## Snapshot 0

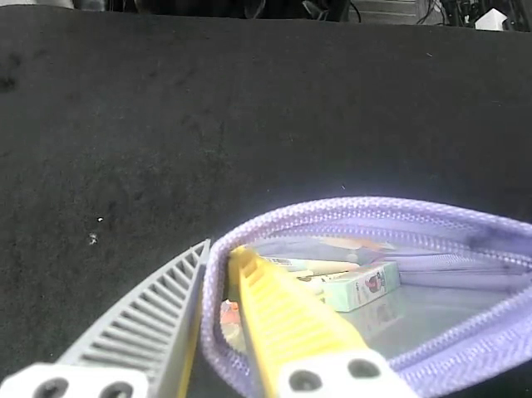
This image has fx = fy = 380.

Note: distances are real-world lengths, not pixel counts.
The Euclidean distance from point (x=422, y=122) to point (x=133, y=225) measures 247 mm.
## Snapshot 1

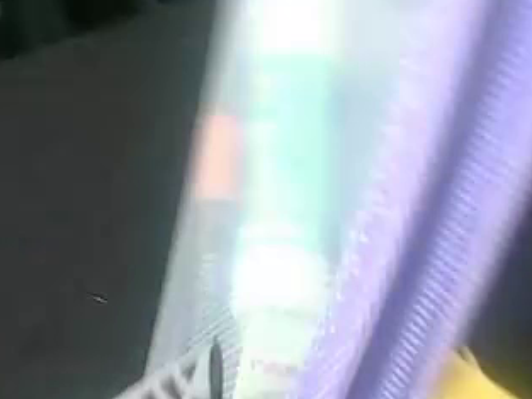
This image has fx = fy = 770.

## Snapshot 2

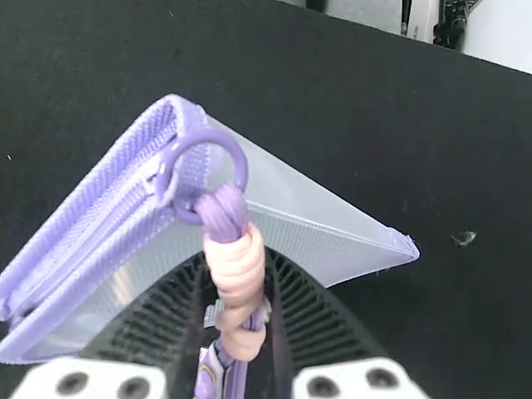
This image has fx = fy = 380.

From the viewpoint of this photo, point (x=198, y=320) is 100 mm away.
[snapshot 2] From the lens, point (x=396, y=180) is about 322 mm away.
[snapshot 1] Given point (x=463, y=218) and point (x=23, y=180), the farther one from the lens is point (x=23, y=180).
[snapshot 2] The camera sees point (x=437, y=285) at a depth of 313 mm.
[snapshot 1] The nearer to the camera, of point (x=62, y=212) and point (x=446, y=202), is point (x=446, y=202).
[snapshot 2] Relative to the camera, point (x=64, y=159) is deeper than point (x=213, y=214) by 203 mm.
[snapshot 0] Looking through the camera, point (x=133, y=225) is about 294 mm away.
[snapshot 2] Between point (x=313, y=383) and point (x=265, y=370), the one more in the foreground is point (x=313, y=383).
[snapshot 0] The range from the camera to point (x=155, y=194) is 302 mm.
